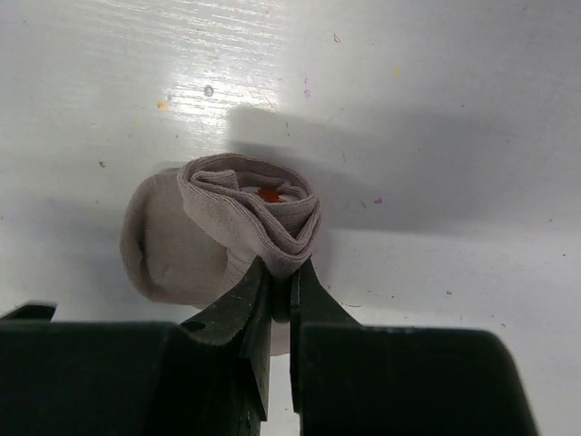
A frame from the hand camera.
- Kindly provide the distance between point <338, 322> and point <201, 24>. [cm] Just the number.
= 10.7
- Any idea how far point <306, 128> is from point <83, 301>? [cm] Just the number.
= 17.7
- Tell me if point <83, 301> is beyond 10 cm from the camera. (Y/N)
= Y
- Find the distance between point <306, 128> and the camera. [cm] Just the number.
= 13.9
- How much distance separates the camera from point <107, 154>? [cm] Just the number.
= 15.5
